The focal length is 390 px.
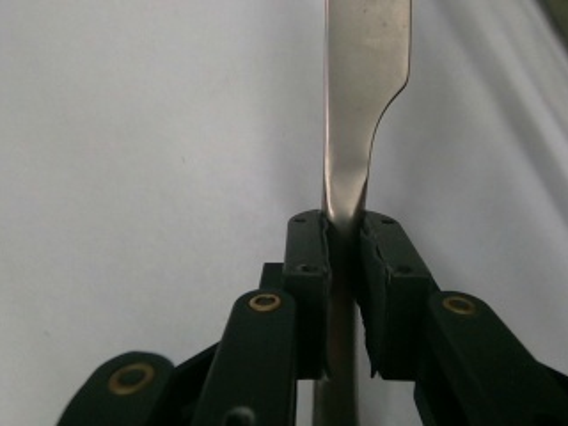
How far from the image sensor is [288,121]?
136 millimetres

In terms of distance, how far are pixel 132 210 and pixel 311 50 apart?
0.278ft

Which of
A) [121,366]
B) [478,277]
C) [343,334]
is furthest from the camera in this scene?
[478,277]

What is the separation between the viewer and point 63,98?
0.142 metres

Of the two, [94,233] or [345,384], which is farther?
[94,233]

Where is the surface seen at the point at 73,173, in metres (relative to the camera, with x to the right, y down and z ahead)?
(-0.074, -0.014, 0.140)

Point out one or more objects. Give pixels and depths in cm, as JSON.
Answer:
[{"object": "knife", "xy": [366, 98], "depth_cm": 8.9}]

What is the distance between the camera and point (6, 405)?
0.445ft

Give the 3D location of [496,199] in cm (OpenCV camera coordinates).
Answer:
(7.3, -0.5, 12.9)

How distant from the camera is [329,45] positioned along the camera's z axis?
0.086 meters

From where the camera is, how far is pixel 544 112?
5.10 inches

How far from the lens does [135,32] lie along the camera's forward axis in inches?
5.59

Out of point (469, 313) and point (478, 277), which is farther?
point (478, 277)

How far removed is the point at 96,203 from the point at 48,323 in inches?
1.76

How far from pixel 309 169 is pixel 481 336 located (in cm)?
8.5

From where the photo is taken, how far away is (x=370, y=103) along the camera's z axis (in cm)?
8.9

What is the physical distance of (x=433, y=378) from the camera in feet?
0.219

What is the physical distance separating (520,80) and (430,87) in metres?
0.032
